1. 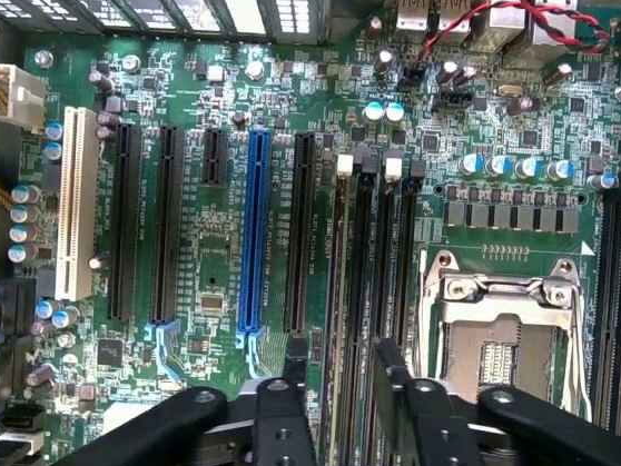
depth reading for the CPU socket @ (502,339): 7.9 inches.
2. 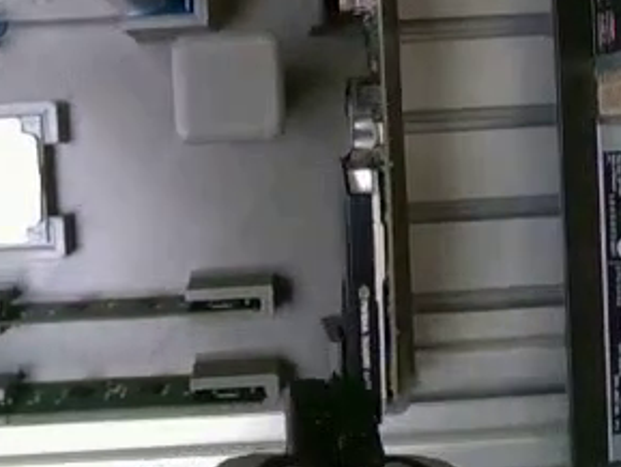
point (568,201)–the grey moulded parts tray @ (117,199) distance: 7.4 inches.
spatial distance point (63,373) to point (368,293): 5.8 inches.
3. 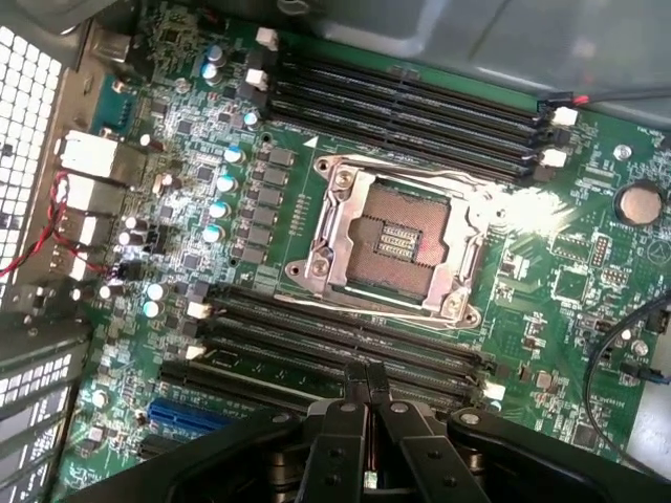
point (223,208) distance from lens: 8.1 inches.
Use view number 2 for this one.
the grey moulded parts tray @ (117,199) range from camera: 13.9 inches.
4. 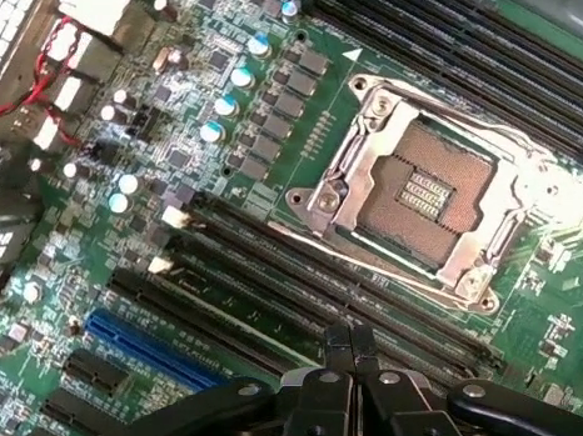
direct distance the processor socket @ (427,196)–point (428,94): 1.7 inches.
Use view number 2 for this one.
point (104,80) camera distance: 13.6 inches.
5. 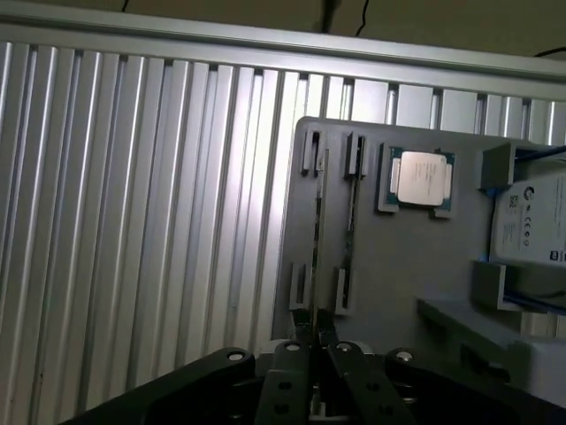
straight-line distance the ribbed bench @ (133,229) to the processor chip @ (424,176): 9.8 inches.
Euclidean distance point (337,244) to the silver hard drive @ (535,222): 5.6 inches.
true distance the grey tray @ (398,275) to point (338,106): 6.1 inches.
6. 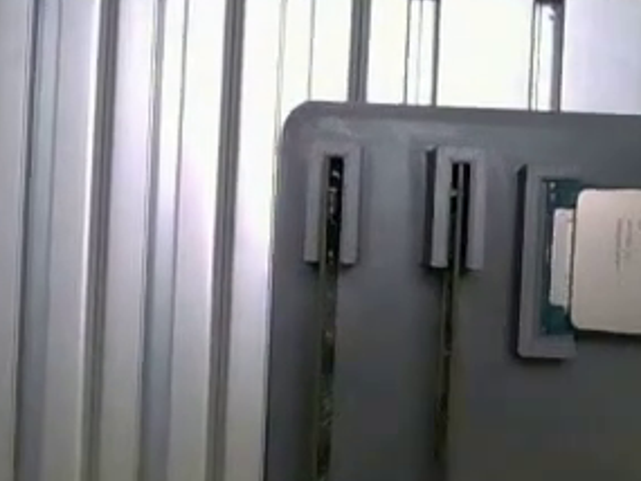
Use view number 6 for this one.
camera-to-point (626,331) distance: 10.2 inches.
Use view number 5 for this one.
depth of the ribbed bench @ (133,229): 11.8 inches.
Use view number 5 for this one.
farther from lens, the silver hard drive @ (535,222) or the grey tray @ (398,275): The grey tray.
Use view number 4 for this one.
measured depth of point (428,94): 8.1 inches.
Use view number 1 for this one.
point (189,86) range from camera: 8.0 inches.
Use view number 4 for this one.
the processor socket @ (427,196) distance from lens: 8.2 inches.
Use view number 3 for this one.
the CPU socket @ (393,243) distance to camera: 8.3 inches.
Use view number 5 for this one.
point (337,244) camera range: 11.5 inches.
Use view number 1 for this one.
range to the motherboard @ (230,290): 8.1 inches.
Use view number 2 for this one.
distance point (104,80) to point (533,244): 7.8 inches.
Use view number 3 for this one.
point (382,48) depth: 8.2 inches.
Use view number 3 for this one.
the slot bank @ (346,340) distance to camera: 8.2 inches.
